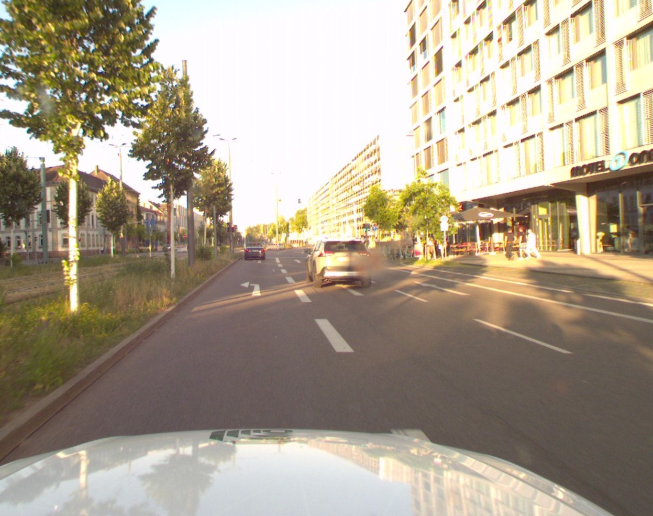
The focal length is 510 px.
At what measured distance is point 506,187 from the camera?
124 feet

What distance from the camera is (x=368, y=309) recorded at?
38.8 ft

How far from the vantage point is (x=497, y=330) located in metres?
9.26

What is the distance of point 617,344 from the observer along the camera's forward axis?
8211 millimetres

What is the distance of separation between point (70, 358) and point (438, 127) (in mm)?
55368

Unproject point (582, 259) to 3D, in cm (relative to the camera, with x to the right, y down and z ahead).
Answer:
(1243, 1, 2799)

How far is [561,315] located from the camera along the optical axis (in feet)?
36.8

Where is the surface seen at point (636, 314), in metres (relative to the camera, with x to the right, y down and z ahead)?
(6.07, 1.10, 11.48)

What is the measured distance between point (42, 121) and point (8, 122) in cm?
58

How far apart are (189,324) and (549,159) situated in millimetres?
28860

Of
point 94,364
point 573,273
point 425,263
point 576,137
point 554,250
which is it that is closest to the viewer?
point 94,364

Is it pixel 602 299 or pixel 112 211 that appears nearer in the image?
pixel 602 299

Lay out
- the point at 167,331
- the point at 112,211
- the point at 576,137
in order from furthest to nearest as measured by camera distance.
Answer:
the point at 112,211
the point at 576,137
the point at 167,331

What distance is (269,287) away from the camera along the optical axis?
16803 millimetres

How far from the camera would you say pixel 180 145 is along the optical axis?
58.0 ft

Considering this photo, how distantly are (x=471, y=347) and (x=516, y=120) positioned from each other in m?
33.3

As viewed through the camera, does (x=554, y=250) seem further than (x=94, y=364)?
Yes

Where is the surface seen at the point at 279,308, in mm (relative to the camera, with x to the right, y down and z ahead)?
(-1167, 1137, 11675)

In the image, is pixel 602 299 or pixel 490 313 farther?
pixel 602 299

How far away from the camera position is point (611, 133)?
2715 centimetres

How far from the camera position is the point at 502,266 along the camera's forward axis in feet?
87.2

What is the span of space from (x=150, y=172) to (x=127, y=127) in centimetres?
948

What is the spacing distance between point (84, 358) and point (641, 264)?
2291 centimetres
